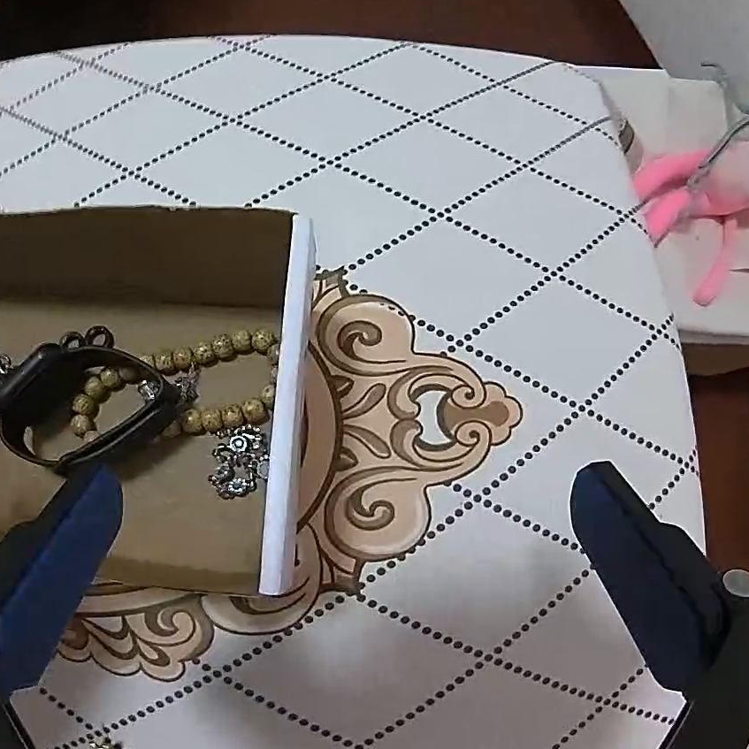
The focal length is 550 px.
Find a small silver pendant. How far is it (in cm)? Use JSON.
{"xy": [243, 453], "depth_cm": 20.3}
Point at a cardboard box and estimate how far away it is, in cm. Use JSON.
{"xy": [170, 278], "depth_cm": 20.9}
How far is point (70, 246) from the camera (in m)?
0.19
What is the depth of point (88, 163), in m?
0.27
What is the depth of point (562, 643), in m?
0.18
